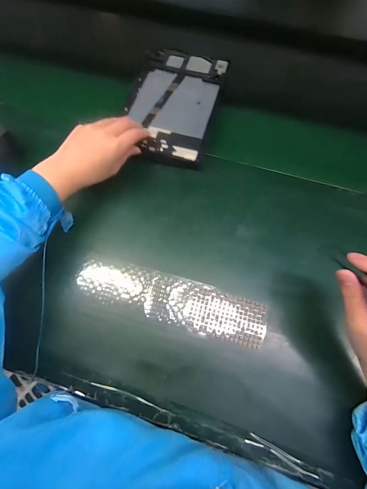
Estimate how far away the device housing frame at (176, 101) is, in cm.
45.7
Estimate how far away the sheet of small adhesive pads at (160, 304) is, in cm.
36.2
